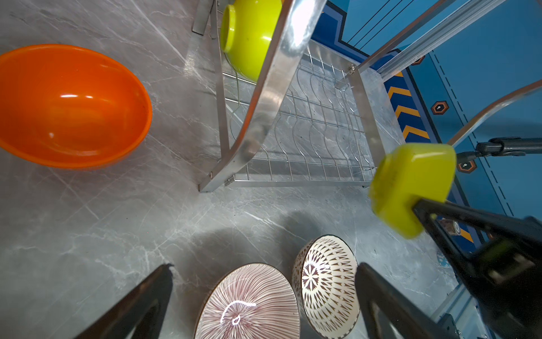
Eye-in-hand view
What left/right and up/down correction puts the orange bowl @ 76,113 dead ahead of the jaws?
a. 19 centimetres left and 5 centimetres up
b. 19 centimetres right and 5 centimetres down
c. 19 centimetres left and 5 centimetres down
d. 19 centimetres right and 5 centimetres up
a
Measure the sideways offset of the lattice-patterned bowl @ 326,264 from the jaws.
a. 10 centimetres right
b. 10 centimetres left
a
